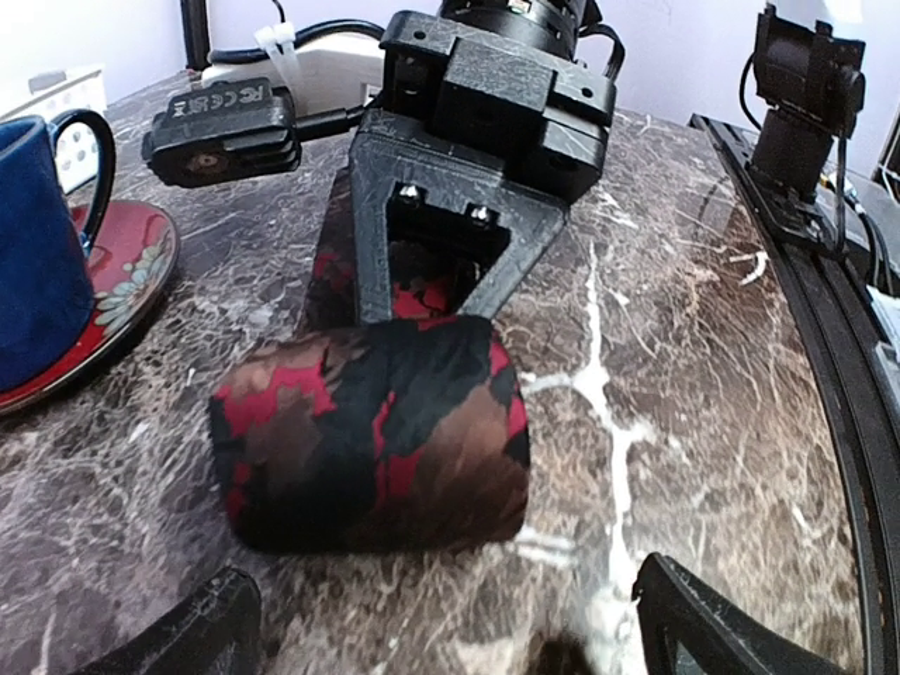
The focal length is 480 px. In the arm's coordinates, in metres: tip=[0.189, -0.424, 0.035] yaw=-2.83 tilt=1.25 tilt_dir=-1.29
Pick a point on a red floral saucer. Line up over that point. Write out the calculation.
Red floral saucer: at (138, 242)
Spot straight below the gripper: (443, 622)
Offset right in the image ≈ -0.152 m
Offset up in the image ≈ 0.156 m
Image right, in the arm's axes = (cos(yaw), sin(yaw)) = (cos(-2.83), sin(-2.83)) = (-0.952, -0.307)
Image up, in the arm's axes = (-sin(yaw), cos(yaw)) = (0.307, -0.952)
Move = offset right · image right + offset up · image up = -0.152 · (-0.952, -0.307) + 0.156 · (0.307, -0.952) = (0.193, -0.102) m
Target = tip + move = (0.189, -0.424) + (0.193, -0.102) = (0.382, -0.526) m
Distance to move = √(0.193² + (-0.102)²) = 0.218 m
Lined up before the move (within 0.02 m)? 0.218 ≥ 0.02, so no
